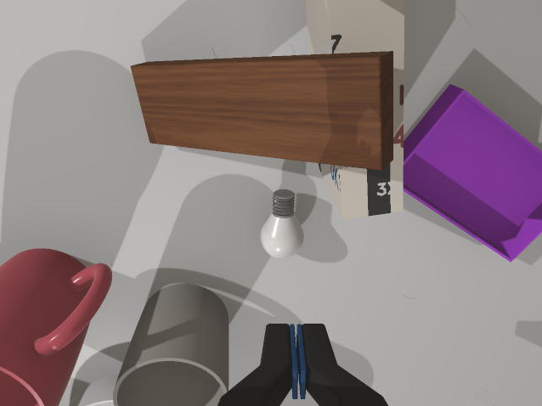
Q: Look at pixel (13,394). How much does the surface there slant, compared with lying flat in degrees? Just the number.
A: 87
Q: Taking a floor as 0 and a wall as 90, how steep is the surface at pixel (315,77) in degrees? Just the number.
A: 38
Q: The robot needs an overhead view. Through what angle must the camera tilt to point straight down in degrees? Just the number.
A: 25
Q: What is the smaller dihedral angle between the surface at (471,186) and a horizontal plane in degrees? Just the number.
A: 0
